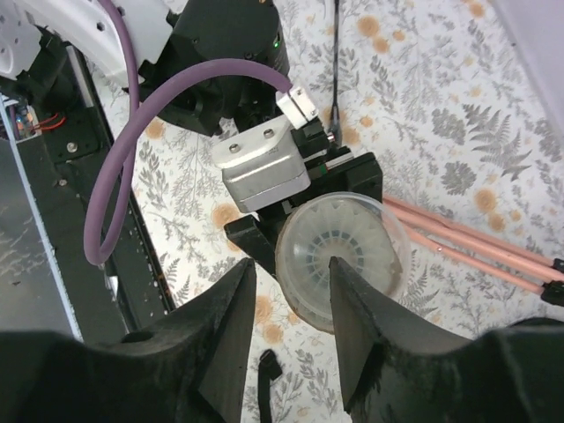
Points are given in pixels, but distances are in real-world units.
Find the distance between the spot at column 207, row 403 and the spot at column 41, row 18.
About 306 mm
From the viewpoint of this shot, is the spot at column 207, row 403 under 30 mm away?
No
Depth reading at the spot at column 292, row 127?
About 202 mm
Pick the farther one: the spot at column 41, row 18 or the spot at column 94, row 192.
The spot at column 41, row 18
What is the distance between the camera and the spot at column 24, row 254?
About 551 mm
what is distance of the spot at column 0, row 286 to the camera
About 541 mm
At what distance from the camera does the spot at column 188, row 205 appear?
About 583 mm
